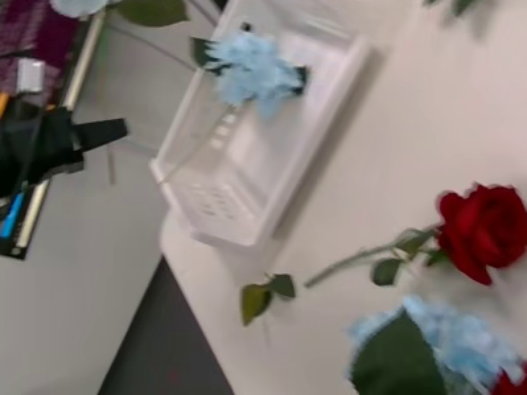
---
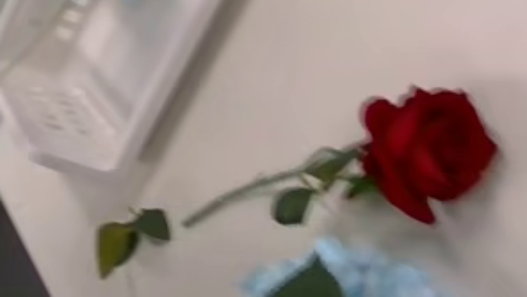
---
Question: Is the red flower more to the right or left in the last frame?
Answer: right

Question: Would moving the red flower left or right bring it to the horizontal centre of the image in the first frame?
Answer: left

